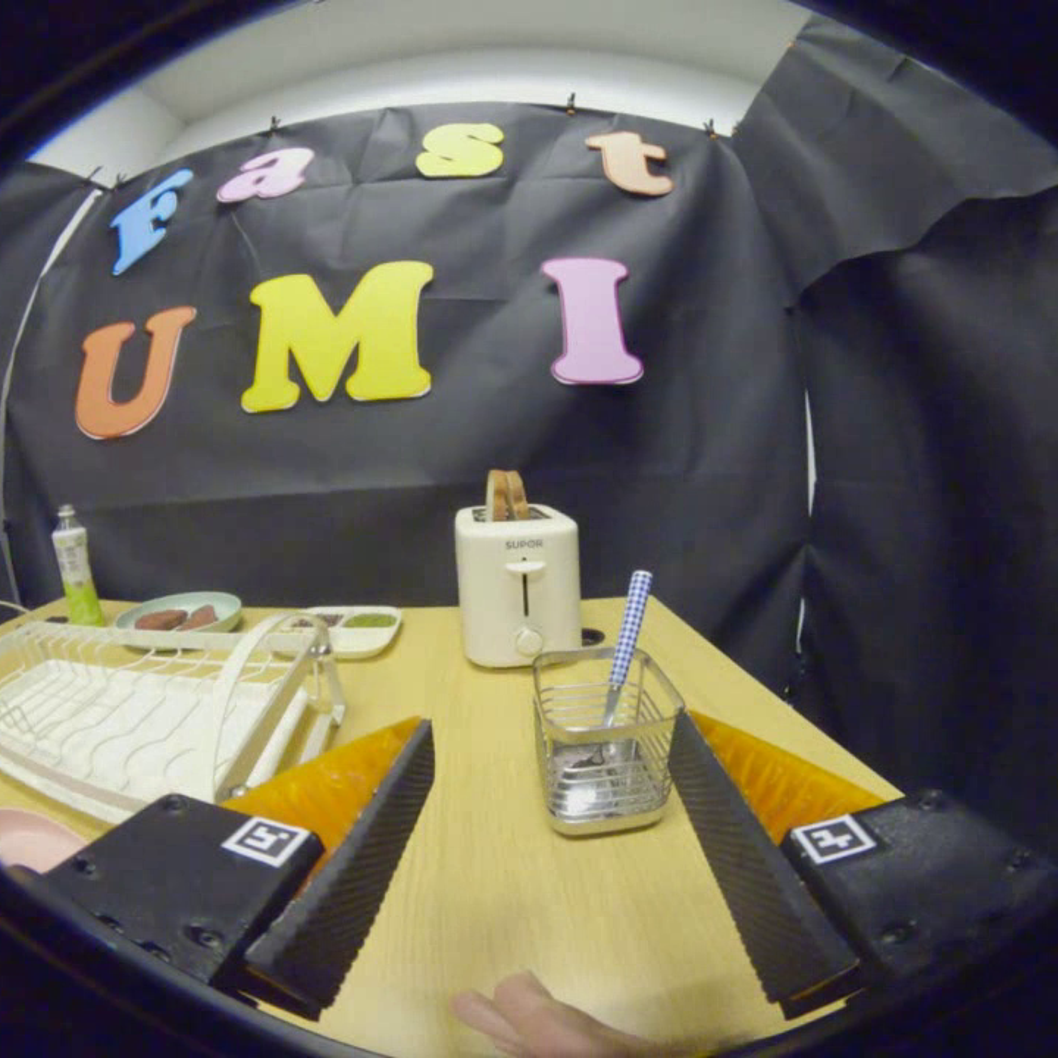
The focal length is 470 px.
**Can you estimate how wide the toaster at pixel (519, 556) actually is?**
~11.8 centimeters.

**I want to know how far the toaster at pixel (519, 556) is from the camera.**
~44.1 centimeters.

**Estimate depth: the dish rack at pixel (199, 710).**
~30.5 centimeters.

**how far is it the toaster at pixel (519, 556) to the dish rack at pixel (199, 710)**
~35.5 centimeters.

